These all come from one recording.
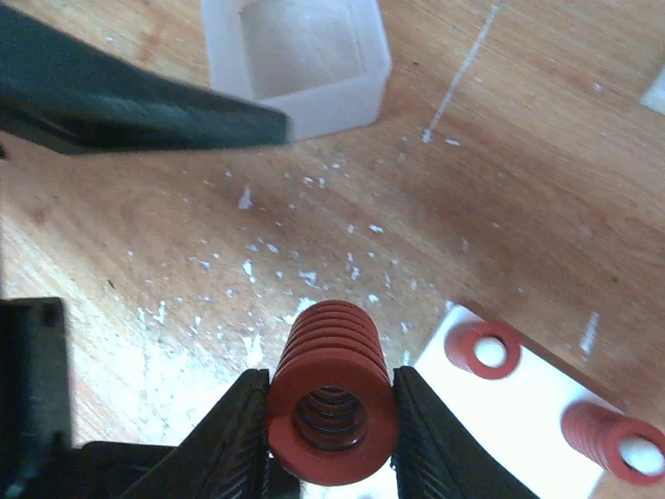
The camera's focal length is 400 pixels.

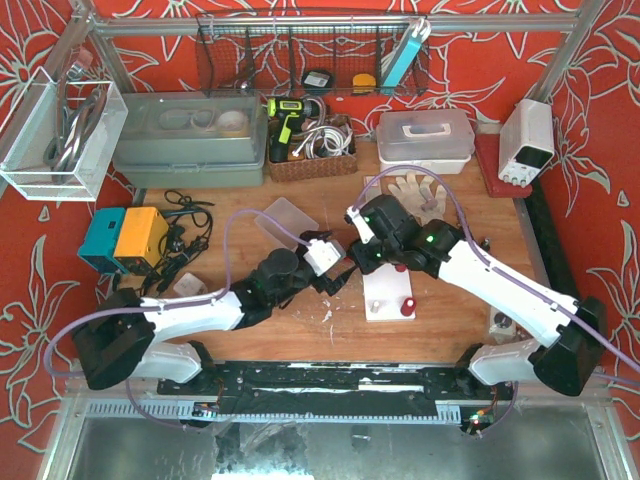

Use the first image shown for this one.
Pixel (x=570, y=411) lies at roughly 23.3 cm from the camera.
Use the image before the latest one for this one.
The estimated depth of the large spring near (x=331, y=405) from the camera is 9.9 cm.
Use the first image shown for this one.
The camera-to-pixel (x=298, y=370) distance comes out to 8.6 cm.
